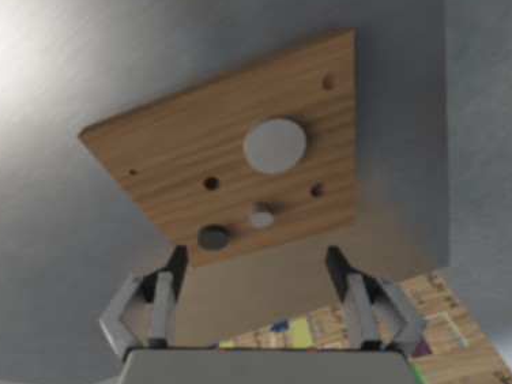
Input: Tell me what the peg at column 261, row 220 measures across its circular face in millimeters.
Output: 22 mm
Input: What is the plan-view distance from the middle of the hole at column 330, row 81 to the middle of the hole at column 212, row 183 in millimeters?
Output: 121 mm
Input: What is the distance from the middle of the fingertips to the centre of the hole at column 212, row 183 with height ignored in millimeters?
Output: 30 mm
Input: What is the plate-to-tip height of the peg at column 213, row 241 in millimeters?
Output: 10 mm
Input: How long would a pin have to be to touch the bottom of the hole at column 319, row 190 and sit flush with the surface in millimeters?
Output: 10 mm
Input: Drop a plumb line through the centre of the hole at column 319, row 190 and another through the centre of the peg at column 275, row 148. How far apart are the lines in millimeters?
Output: 73 mm
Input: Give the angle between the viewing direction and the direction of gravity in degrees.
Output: 42 degrees
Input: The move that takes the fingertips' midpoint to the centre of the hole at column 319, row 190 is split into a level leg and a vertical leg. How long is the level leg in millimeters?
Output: 80 mm
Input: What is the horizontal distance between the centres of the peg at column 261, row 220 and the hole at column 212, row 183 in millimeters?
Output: 57 mm
